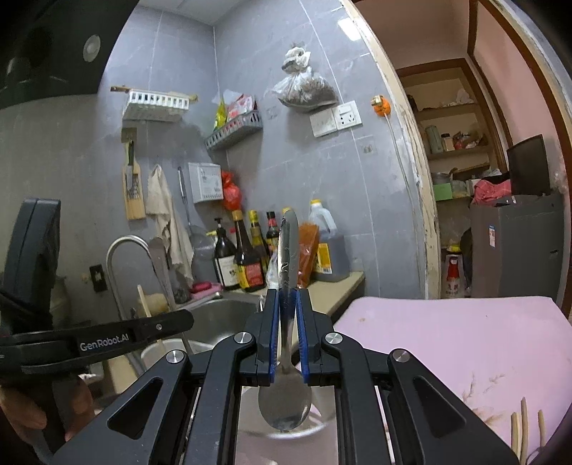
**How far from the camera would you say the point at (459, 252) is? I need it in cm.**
127.3

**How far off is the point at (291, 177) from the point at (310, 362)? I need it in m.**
0.749

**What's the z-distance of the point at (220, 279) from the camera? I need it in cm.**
75.8

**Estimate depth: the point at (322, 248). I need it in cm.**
63.3

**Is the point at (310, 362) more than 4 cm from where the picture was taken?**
Yep

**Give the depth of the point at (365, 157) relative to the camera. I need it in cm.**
60.1

